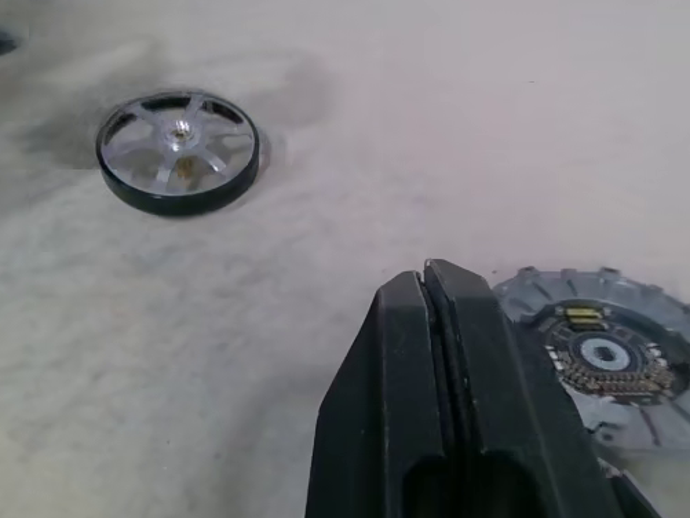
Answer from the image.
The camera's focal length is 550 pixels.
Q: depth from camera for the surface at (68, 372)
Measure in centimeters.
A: ~21 centimeters.
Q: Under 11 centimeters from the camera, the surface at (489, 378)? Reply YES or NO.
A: YES.
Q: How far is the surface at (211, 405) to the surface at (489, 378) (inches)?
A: ~6 inches.
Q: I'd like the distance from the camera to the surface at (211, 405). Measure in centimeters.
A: ~20 centimeters.
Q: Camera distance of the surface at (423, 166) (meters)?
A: ~0.27 meters.
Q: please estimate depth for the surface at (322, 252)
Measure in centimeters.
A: ~24 centimeters.
